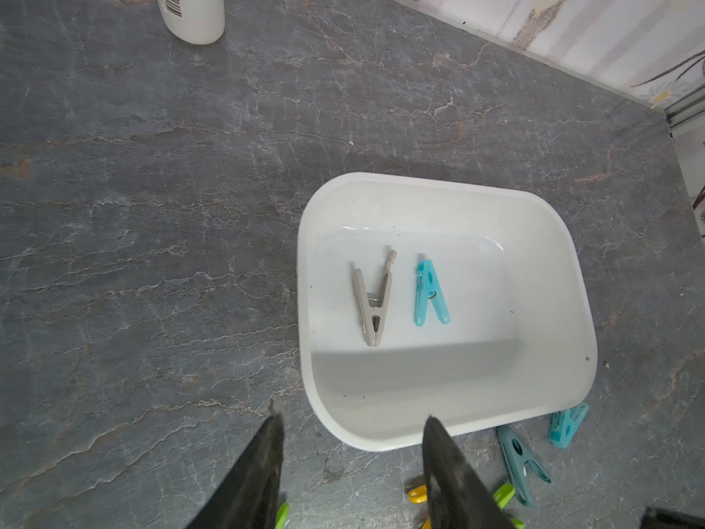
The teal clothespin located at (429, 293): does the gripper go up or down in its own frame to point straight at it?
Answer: To aim directly at the teal clothespin located at (429, 293), the end effector must shift, in its own frame, down.
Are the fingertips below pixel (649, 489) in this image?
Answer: No.
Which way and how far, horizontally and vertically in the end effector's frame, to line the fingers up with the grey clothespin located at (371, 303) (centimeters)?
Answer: In the gripper's own frame, pointing the fingers straight at the grey clothespin located at (371, 303) calls for a shift of 1.8 cm to the right and 5.0 cm down.
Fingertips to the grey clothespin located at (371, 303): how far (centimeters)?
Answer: The grey clothespin located at (371, 303) is located 15.1 cm from the end effector's fingertips.
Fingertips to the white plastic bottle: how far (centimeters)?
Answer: The white plastic bottle is located 29.6 cm from the end effector's fingertips.
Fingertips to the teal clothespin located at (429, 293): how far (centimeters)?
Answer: The teal clothespin located at (429, 293) is located 18.7 cm from the end effector's fingertips.
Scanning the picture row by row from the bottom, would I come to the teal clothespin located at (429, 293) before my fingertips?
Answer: No.
